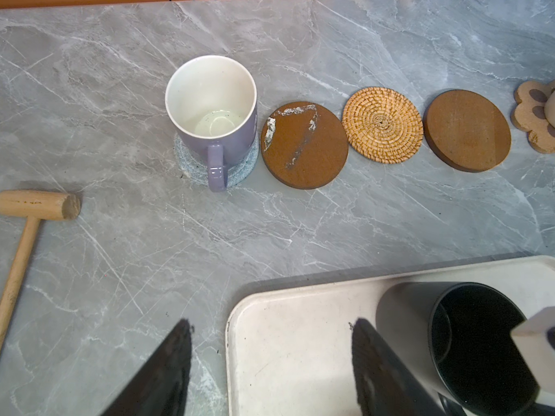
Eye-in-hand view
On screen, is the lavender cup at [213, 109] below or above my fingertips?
above

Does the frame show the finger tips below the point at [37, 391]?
no

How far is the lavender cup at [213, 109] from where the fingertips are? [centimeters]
about 28.6 cm

